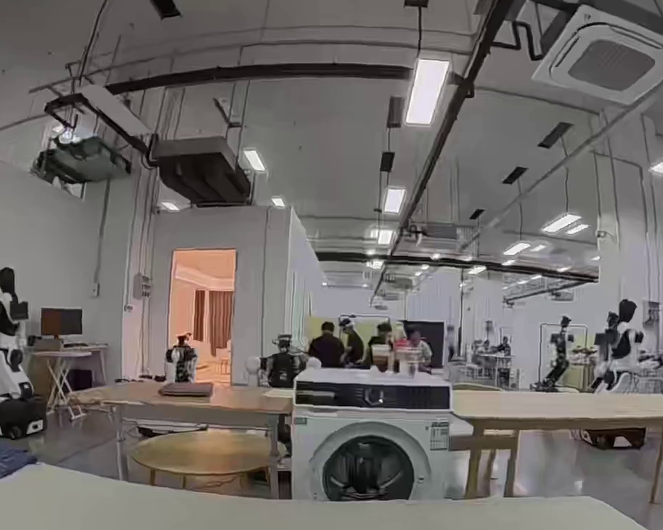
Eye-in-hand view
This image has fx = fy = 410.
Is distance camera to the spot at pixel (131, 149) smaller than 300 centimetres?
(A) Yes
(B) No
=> (B)
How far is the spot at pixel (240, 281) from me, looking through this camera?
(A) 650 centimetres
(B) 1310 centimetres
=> (A)
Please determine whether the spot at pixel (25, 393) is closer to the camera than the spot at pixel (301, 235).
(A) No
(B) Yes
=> (B)
